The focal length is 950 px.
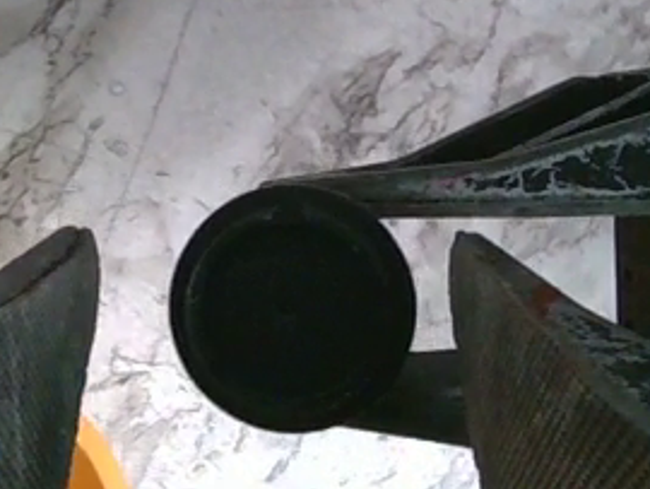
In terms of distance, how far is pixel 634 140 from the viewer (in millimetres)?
137

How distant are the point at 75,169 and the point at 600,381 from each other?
0.27 m

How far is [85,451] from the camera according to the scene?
0.839 ft

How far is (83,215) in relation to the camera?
33.0 cm

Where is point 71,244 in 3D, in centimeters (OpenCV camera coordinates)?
(-3.6, 0.0, 13.5)

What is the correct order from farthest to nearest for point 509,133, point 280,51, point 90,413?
point 280,51 > point 90,413 > point 509,133

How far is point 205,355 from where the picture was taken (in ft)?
0.45

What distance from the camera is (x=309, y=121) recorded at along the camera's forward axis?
37.1 cm

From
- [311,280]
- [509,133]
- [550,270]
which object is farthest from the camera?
[550,270]

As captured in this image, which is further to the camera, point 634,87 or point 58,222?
point 58,222

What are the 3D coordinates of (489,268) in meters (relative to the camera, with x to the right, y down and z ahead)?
(0.021, 0.003, 0.125)

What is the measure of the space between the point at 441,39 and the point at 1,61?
0.601ft

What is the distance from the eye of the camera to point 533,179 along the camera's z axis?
0.14m

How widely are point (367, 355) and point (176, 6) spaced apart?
0.818ft

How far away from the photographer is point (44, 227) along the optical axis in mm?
325

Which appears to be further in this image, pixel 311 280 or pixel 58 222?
pixel 58 222

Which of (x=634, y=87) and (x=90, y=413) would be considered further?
(x=90, y=413)

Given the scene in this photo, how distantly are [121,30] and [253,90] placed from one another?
0.06 metres

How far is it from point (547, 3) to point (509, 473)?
1.150ft

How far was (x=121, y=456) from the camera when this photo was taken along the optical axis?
1.069 feet

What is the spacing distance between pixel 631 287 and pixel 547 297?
0.294 feet

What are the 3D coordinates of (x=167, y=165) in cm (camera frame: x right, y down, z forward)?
(-5.8, -3.0, 34.5)

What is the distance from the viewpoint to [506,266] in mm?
127
